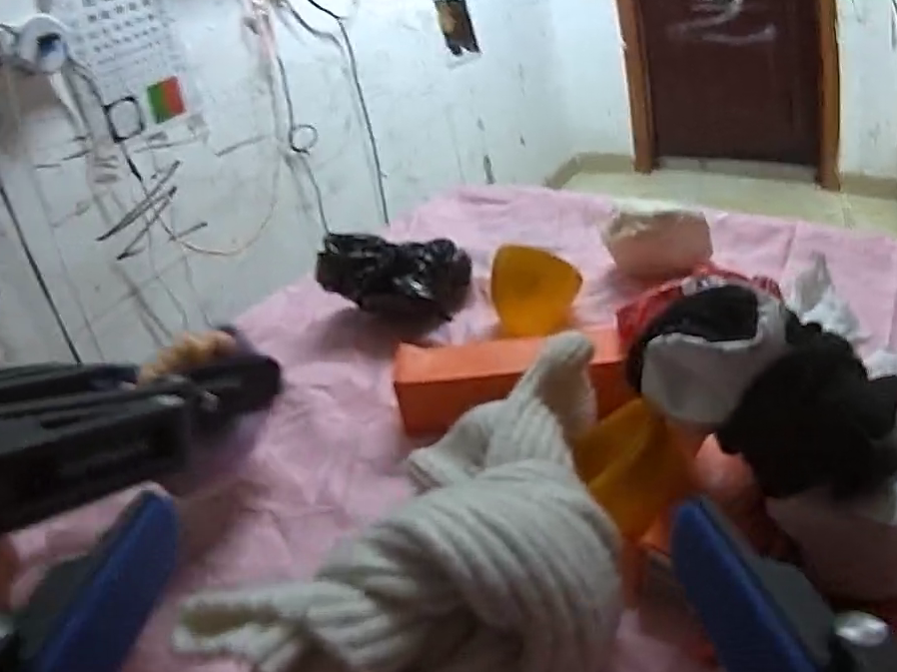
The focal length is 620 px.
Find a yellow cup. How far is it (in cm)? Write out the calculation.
Position in the image: (533, 293)
Edges: (486, 289), (577, 300)
Size in the image = sqrt((577 - 486)^2 + (300 - 289)^2) = 92 px
True size: about 4.1 cm
Distance = focal length * true size / size in the image = 620 * 4.1 / 92 = 27.6 cm
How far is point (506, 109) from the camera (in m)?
2.096
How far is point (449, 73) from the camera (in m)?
1.762
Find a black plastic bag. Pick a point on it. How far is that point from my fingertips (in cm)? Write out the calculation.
Where the fingertips would meet: pixel (429, 507), depth: about 12.9 cm
Black plastic bag: pixel (389, 273), depth: about 28.8 cm
Forward = object depth - fingertip depth = 28.8 - 12.9 = 15.9 cm
Right of the fingertips: about -1.7 cm
Down from the fingertips: about -6.7 cm
Total distance = sqrt(forward^2 + right^2 + down^2) = sqrt(15.9^2 + (-1.7)^2 + (-6.7)^2) = 17.3 cm
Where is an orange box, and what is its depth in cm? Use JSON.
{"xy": [463, 377], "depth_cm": 21.6}
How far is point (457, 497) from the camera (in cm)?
12.5
